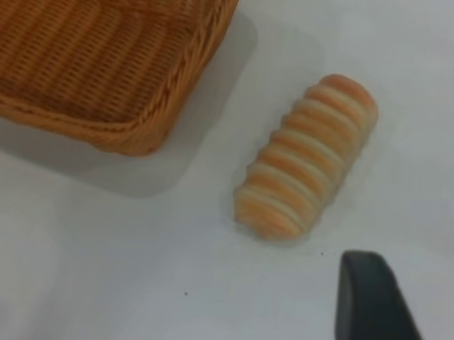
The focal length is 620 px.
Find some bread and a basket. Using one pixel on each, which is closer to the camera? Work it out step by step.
Bread: pixel (299, 171), depth: about 44.5 cm
Basket: pixel (72, 13), depth: about 58.0 cm
Compare the depths: 44.5 < 58.0
Closer to the camera: bread
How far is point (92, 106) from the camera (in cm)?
53.0
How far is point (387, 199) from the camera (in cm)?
47.6
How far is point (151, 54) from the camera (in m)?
0.553
